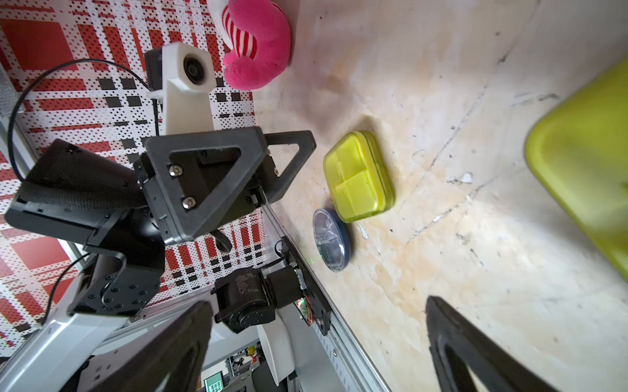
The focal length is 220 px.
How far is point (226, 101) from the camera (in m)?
0.538
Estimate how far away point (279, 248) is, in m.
0.503
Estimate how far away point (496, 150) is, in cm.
11.3
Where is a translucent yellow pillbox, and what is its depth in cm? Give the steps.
Pixel: (356, 174)
Edge pixels: (344, 137), (369, 216)
Apparent span = √((369 − 344)² + (216 − 137)²) = 83 px
Physical span ≈ 6.8 cm
Depth = focal length × physical span ÷ apparent span = 220 × 6.8 ÷ 83 = 18.0 cm
